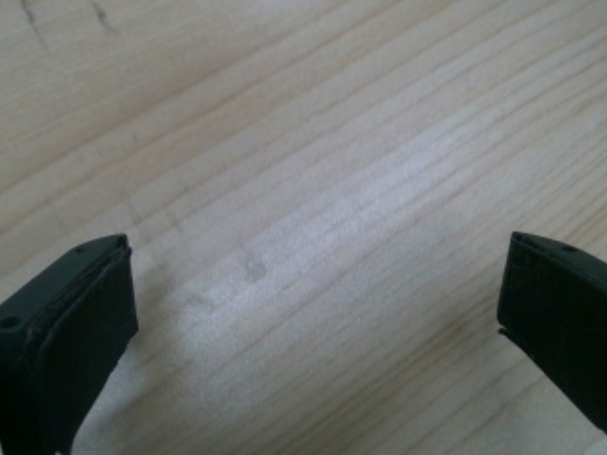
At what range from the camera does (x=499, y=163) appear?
0.422ft

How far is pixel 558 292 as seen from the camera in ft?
0.260

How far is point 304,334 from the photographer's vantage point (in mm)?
108

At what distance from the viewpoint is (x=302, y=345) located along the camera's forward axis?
0.350 ft

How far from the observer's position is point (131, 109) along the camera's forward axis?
0.124 meters

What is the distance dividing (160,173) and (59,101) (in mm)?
42

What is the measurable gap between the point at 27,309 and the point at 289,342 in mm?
64

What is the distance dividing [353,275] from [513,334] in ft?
0.130

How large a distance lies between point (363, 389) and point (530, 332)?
0.133 feet

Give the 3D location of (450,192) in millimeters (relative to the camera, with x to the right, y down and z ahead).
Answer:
(43, -10, 124)

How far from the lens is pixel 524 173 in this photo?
0.421 ft

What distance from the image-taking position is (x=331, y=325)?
0.109 m

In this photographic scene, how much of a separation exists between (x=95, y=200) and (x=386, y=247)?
0.275 ft

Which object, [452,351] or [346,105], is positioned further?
[346,105]

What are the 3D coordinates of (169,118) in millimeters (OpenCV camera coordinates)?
(-41, -34, 124)

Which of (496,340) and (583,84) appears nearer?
(496,340)

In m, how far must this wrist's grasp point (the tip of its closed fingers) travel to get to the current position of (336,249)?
0.009

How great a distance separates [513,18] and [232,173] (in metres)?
0.113

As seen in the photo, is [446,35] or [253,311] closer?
[253,311]

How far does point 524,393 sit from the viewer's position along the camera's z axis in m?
0.108

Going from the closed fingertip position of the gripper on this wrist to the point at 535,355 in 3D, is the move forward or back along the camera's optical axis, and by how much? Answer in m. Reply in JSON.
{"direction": "back", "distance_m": 0.028}

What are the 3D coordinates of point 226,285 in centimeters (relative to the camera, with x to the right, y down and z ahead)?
(-2.1, 1.6, 11.0)

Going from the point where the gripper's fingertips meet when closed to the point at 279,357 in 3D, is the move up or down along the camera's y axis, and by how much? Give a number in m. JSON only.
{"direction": "down", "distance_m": 0.026}

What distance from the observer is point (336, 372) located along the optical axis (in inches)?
4.14

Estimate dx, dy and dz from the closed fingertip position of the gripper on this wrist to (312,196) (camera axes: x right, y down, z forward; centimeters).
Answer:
(0.2, -1.7, 0.6)
